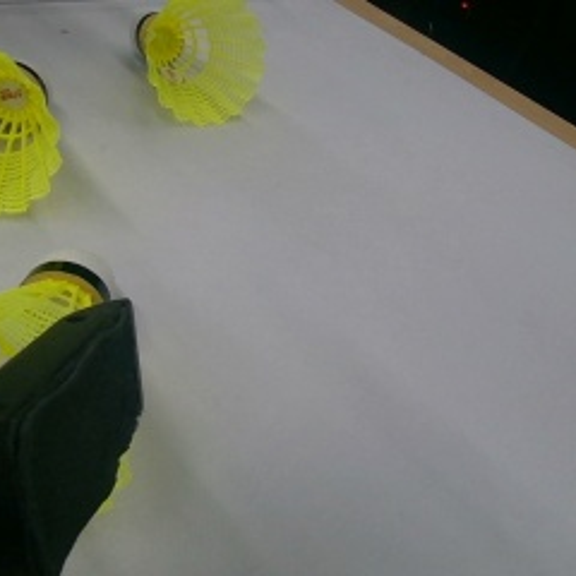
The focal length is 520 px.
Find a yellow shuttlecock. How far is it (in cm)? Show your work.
Location: (198, 39)
Edge pixels: (147, 62), (262, 62)
Span in the image = 262 - 147 = 115 px
Actual span ≈ 6.0 cm
Depth = focal length * actual span / span in the image = 520 * 6.0 / 115 = 27.1 cm
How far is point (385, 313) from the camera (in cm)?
21.7
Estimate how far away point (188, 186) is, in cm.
23.8
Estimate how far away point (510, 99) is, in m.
0.46
